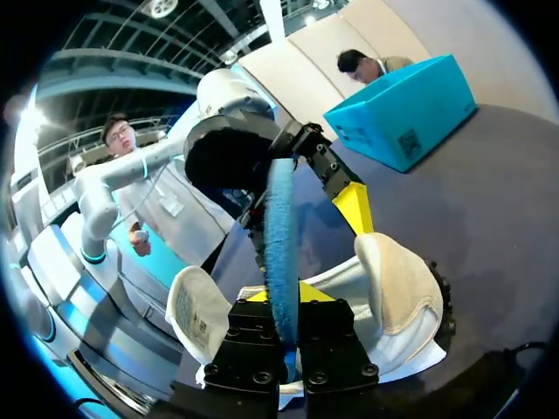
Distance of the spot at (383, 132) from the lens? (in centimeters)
25.0 cm.
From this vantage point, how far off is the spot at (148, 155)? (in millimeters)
439 mm.
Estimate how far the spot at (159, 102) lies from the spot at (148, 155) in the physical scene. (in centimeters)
593.7 cm.
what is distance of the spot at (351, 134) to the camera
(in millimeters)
420 mm.
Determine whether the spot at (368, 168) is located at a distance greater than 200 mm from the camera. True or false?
True.
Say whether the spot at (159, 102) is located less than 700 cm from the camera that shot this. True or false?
True.
